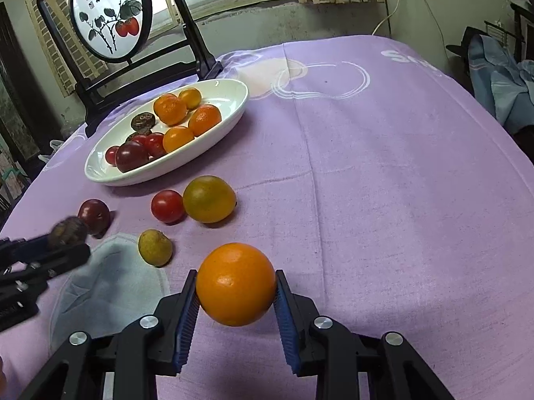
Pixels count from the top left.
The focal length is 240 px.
### With only the camera's flash lighting them and equally reflective surfaces, which should I tell someone will look brighter, the orange located at (236, 276) or the red cherry tomato located at (166, 205)?
the orange

### From the middle of the image, which direction, right or left, should a sideways sweep go so that it reaches the border having never met the red cherry tomato located at (166, 205)?
right

### Which way should the camera turn, right or left, for the red cherry tomato located at (166, 205) to still be visible after whatever is at the centre of the current view has left the frame?
left

